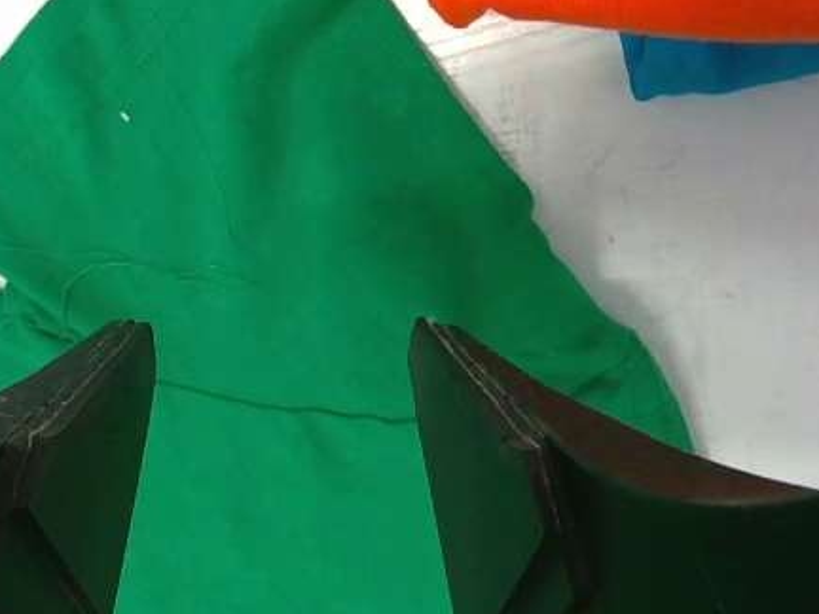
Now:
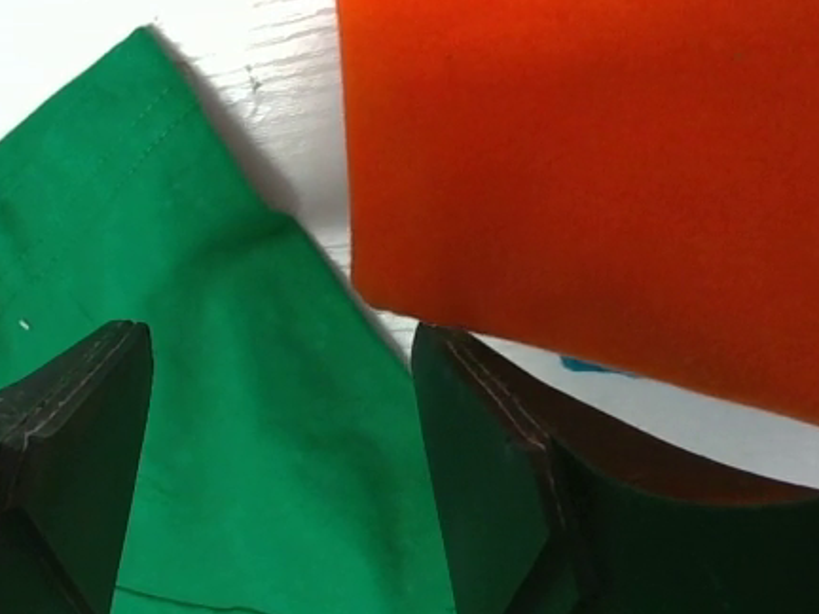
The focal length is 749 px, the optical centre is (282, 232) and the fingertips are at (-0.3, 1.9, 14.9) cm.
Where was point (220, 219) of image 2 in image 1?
out of view
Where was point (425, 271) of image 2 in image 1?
out of view
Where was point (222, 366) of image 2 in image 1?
[304, 143]
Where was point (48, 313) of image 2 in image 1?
[147, 103]
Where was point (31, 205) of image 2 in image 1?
out of view
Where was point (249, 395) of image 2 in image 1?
[328, 168]
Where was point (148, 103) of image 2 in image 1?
out of view
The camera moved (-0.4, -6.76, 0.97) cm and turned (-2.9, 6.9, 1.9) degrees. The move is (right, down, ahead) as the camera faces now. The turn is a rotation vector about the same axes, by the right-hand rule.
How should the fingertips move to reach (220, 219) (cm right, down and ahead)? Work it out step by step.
Same point in image 1: out of view, so can't triangulate
Depth: about 16.9 cm
Right of the camera = (x - centre x) * depth / focal length = (220 - 282) * 16.9 / 749 = -1.4 cm
Down from the camera = (y - centre y) * depth / focal length = (219 - 232) * 16.9 / 749 = -0.3 cm
Offset = (right, down, depth) - fingertips = (-1.4, -0.3, 16.9) - (-0.3, 1.9, 14.9) = (-1.1, -2.2, 2.0) cm
Between the fingers? no
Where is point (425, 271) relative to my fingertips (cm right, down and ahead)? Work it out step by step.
Same point in image 1: out of view, so can't triangulate
Depth: about 13.3 cm
Right of the camera = (x - centre x) * depth / focal length = (425 - 282) * 13.3 / 749 = 2.5 cm
Down from the camera = (y - centre y) * depth / focal length = (271 - 232) * 13.3 / 749 = 0.7 cm
Offset = (right, down, depth) - fingertips = (2.5, 0.7, 13.3) - (-0.3, 1.9, 14.9) = (2.8, -1.2, -1.6) cm
Between the fingers? no
